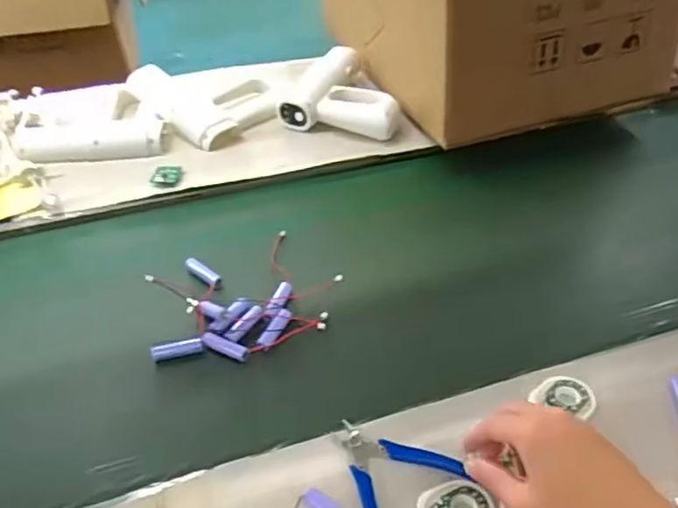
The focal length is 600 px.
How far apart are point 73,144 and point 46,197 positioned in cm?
11.6

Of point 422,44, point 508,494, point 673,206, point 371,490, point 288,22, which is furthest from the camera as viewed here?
point 288,22

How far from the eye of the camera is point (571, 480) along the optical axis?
0.376 meters

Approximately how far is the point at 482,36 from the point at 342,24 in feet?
1.332

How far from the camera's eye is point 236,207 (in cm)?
81.5

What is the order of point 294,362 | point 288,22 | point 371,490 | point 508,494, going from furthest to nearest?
point 288,22
point 294,362
point 371,490
point 508,494

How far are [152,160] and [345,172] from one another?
0.892ft

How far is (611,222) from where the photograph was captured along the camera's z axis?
97.3 centimetres

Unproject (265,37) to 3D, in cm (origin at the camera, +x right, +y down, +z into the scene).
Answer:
(-31.3, -92.9, 259.1)

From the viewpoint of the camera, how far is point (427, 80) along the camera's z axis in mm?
806

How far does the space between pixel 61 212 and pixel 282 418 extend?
41.1 centimetres

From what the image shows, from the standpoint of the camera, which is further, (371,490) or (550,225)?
(550,225)

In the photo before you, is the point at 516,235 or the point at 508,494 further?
the point at 516,235

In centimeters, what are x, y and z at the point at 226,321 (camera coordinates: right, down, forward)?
(-11.8, 7.1, 63.3)

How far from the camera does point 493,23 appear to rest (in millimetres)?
738

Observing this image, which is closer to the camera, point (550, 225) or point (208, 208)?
point (208, 208)

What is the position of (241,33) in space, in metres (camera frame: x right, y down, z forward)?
(-0.414, -0.934, 2.564)

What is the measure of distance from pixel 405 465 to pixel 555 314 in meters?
0.584

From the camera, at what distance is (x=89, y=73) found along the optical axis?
1532 millimetres

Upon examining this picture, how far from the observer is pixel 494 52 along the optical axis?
0.762 meters

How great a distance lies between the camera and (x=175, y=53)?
2560 millimetres

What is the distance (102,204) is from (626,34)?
72.6cm

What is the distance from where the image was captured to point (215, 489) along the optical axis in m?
0.502
